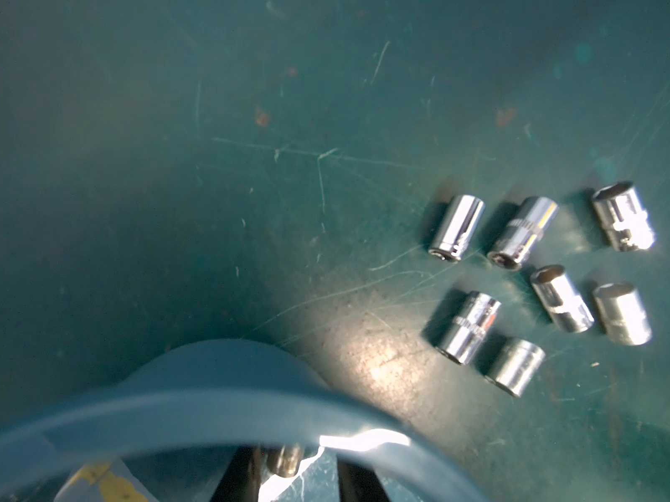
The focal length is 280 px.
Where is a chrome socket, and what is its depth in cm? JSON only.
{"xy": [560, 297], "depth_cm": 11.1}
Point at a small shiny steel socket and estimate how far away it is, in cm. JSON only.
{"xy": [523, 232], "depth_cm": 10.7}
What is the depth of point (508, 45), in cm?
10.3
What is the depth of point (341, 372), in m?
0.100
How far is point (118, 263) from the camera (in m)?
0.085
